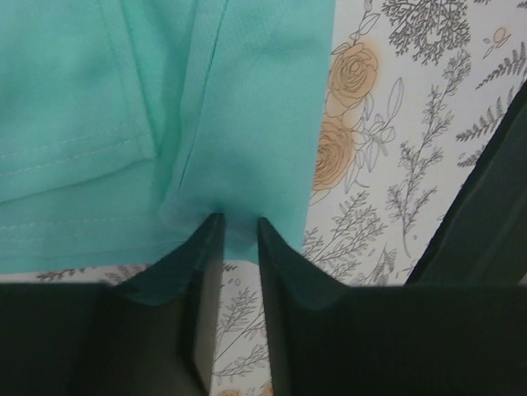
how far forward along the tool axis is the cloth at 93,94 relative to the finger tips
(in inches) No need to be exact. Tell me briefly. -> Close to 1 inch.
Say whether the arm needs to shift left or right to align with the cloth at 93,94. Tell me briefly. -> Left!
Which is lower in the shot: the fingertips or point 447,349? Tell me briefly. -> In the shot, point 447,349 appears lower than the fingertips.
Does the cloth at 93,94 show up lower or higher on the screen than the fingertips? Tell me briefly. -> In the photo, the cloth at 93,94 appears higher than the fingertips.
